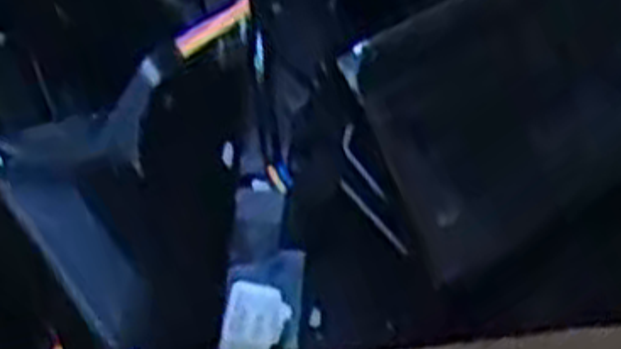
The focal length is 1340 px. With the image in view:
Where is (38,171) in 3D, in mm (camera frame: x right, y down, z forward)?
(-88, -1, 436)

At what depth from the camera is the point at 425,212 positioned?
45.1 cm

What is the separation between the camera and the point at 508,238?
472 millimetres

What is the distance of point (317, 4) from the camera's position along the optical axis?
1.739 feet

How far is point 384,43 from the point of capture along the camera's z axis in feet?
1.50

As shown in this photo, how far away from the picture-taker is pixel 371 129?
447 millimetres

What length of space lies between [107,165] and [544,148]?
0.15m

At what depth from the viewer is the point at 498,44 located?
1.563 feet

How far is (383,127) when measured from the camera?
1.467 ft

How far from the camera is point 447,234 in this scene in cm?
45.7

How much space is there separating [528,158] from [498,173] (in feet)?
0.05

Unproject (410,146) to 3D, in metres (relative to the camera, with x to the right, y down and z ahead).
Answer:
(0.034, -0.009, 0.451)

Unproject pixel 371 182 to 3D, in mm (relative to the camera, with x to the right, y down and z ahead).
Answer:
(21, 3, 449)

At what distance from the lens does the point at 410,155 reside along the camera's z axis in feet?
1.48

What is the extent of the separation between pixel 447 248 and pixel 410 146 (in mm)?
38
